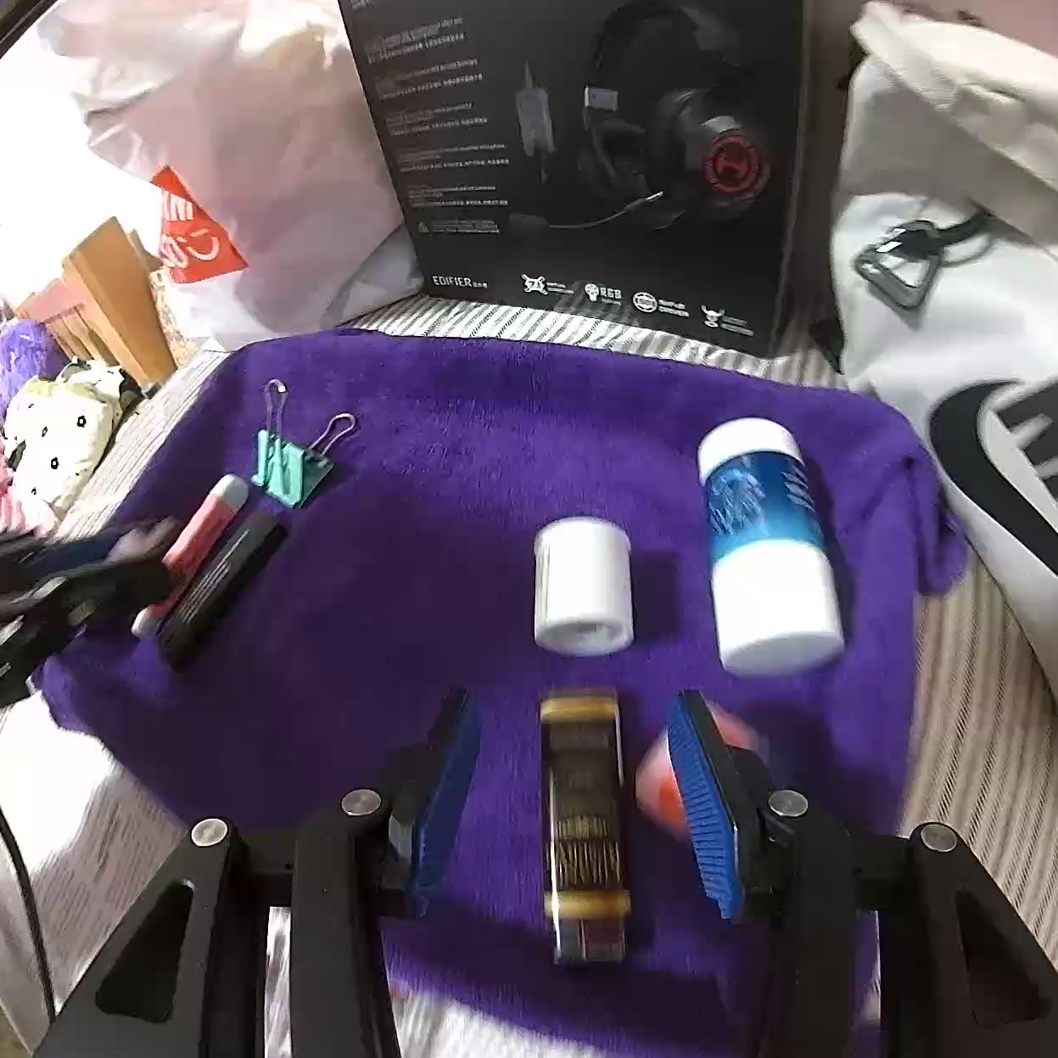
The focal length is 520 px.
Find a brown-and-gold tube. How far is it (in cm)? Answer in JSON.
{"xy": [584, 808], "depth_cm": 13.0}
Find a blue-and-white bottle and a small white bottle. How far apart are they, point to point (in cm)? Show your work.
Blue-and-white bottle: pixel (767, 545), depth: about 13.6 cm
Small white bottle: pixel (581, 587), depth: about 14.4 cm
Difference across the image: about 5.2 cm
Depth difference = 14.4 - 13.6 = 0.8 cm
Distance = sqrt(difference across the image^2 + depth difference^2) = sqrt(5.2^2 + 0.8^2) = 5.3 cm
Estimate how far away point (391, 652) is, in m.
0.17
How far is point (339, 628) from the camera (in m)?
0.18
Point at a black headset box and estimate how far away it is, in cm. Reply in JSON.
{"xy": [588, 146], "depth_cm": 16.9}
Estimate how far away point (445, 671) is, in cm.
16.5
